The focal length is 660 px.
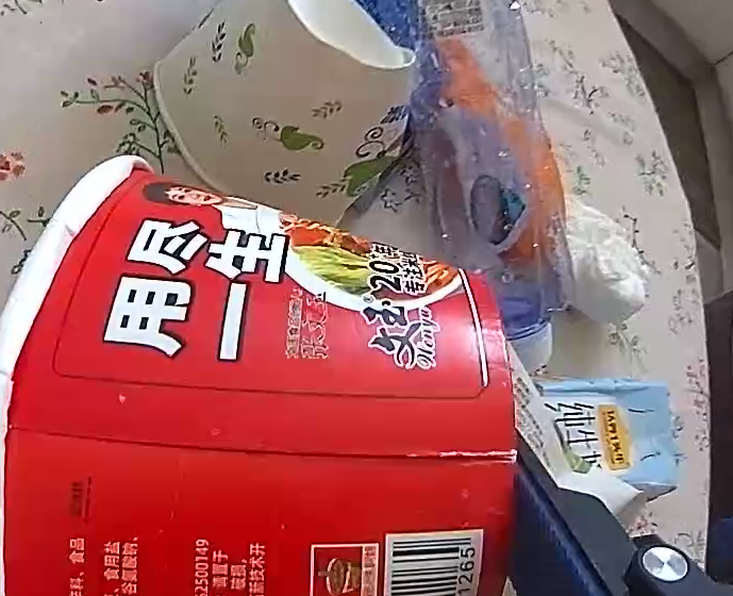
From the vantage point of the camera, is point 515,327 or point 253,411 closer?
point 253,411

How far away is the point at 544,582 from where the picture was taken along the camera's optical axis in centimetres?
9.3

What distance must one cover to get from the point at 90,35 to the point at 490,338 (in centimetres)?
19.2

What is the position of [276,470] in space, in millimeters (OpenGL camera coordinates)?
(-12, -25, -92)

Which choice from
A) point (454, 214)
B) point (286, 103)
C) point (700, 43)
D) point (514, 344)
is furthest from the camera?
point (700, 43)

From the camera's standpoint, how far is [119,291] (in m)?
0.10

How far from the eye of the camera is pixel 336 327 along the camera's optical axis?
0.10 m

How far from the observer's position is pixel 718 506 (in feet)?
1.15

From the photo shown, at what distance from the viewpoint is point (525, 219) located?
0.22m

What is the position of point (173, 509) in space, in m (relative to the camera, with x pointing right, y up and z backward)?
(-0.026, -0.030, -0.085)

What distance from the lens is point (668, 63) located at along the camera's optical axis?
1.13 meters

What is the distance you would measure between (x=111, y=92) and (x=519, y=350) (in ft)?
0.58

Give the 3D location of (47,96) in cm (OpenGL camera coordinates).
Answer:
(-11.0, 7.1, -20.1)

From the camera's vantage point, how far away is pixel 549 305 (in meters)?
0.23

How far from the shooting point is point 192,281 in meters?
0.10

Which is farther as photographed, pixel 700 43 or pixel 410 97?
pixel 700 43

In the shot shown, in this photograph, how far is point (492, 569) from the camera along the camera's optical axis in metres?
0.10

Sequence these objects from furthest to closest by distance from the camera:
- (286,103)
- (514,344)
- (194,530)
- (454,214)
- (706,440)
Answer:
(706,440) > (514,344) > (454,214) > (286,103) > (194,530)

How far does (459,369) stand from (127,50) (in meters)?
0.19

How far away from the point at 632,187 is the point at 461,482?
0.34m

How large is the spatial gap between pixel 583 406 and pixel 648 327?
0.409 feet

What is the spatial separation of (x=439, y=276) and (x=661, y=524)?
261 mm

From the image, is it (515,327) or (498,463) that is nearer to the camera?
(498,463)
